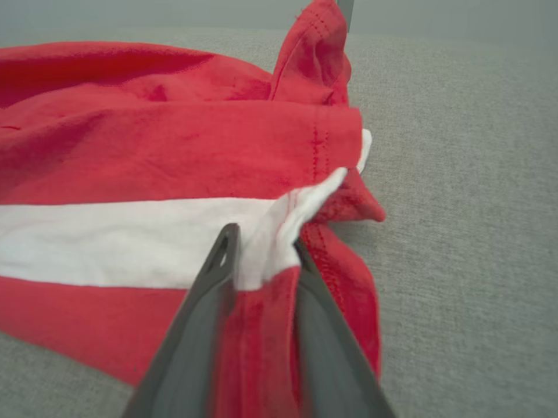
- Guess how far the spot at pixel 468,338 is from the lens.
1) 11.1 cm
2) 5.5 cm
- 1) 11.1 cm
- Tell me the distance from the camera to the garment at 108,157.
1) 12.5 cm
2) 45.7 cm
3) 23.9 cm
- 1) 12.5 cm
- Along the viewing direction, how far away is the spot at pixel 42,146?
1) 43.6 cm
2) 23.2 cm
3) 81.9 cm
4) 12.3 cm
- 4) 12.3 cm
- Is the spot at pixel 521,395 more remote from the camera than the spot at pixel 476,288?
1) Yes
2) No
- 2) No
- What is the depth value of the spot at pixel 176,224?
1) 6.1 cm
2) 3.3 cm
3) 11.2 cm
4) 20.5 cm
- 3) 11.2 cm
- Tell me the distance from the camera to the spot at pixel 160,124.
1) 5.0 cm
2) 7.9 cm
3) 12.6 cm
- 3) 12.6 cm
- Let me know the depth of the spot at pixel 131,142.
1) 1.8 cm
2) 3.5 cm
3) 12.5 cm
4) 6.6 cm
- 3) 12.5 cm
